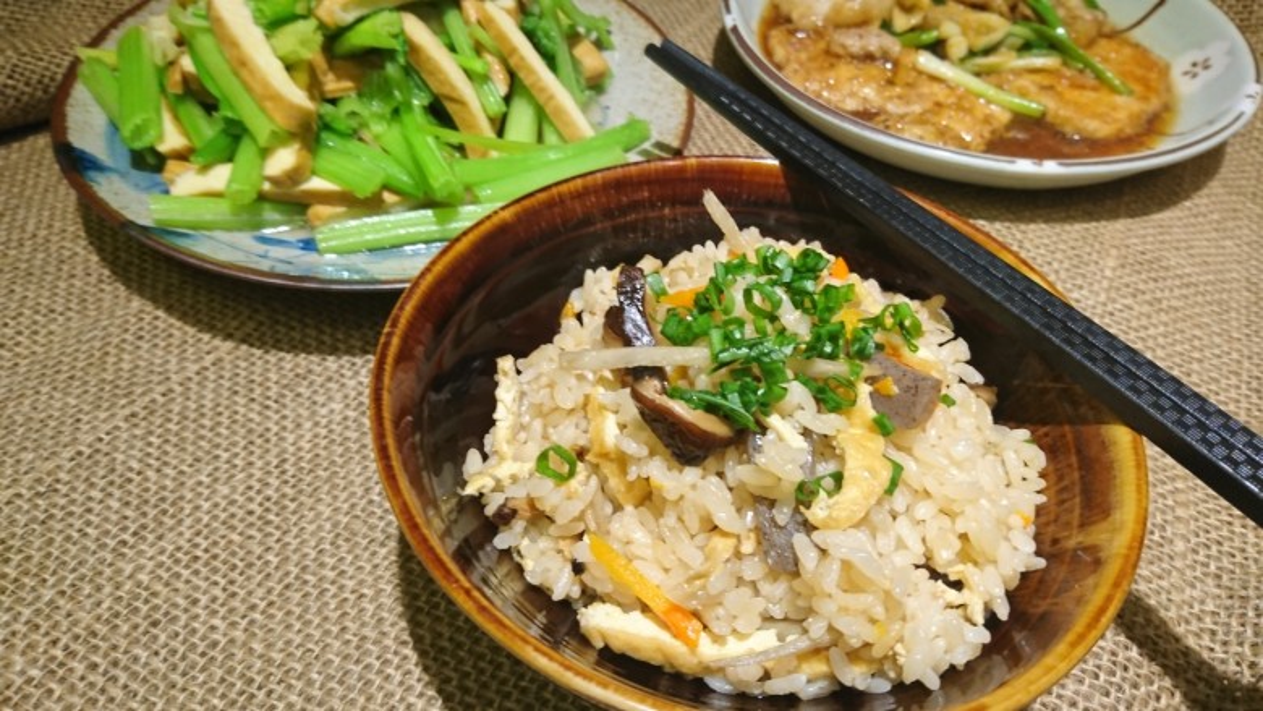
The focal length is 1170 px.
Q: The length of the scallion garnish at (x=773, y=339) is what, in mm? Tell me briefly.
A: It's about 43 millimetres long.
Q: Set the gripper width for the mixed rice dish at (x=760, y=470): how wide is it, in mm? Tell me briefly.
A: About 95 millimetres across.
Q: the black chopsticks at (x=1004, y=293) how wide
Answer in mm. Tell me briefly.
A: Around 8 millimetres, I'd say.
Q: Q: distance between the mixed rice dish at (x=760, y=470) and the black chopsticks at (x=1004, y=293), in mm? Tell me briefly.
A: About 56 millimetres, straight-line.
